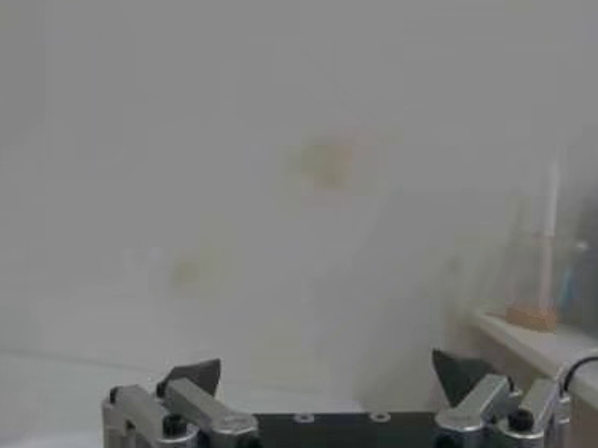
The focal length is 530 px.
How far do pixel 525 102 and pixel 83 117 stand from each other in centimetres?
59.5

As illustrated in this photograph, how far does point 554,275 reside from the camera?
691mm

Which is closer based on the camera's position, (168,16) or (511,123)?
(168,16)

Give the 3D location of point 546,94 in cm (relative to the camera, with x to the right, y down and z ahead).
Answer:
(34.8, -18.1, 73.8)

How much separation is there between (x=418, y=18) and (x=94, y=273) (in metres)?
0.55

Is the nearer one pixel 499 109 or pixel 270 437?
pixel 270 437

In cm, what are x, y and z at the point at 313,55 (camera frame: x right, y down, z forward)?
(1.9, -22.1, 69.7)

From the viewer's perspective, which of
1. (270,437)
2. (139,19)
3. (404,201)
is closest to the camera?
(270,437)

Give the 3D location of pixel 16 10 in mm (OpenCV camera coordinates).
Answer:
(-347, -262, 655)

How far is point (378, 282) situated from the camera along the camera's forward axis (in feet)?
2.43

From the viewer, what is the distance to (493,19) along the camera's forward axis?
718 mm

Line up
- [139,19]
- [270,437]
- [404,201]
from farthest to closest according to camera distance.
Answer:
1. [404,201]
2. [139,19]
3. [270,437]

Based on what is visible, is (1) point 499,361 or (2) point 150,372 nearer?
(2) point 150,372

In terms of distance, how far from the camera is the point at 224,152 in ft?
2.29

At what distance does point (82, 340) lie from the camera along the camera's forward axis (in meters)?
0.70

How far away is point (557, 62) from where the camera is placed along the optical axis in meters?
0.73

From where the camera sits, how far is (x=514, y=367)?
0.76 m

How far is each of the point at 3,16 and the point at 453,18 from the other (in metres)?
0.57

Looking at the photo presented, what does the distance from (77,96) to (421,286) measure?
0.53 meters

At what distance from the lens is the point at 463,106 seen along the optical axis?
2.383 feet

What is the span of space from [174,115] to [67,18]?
17.3 centimetres

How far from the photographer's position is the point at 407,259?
741 mm

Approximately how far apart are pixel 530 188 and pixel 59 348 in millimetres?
689
